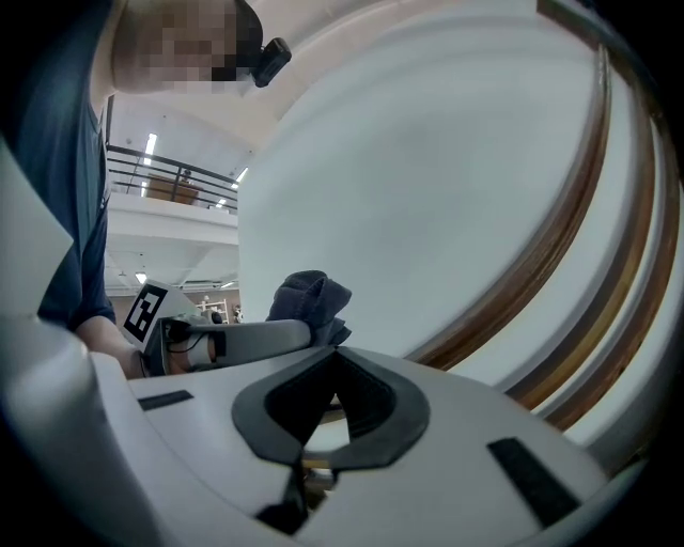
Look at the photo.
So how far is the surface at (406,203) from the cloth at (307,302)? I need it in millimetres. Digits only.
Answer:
324
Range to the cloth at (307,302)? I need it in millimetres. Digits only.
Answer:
144
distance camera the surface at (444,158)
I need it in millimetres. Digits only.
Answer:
291
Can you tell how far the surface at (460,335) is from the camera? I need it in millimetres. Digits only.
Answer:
232
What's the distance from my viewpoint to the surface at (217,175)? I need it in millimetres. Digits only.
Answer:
2237
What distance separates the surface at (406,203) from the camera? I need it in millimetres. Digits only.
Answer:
340
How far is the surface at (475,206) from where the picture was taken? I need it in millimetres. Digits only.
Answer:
266
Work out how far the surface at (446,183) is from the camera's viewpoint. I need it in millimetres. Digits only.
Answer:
293
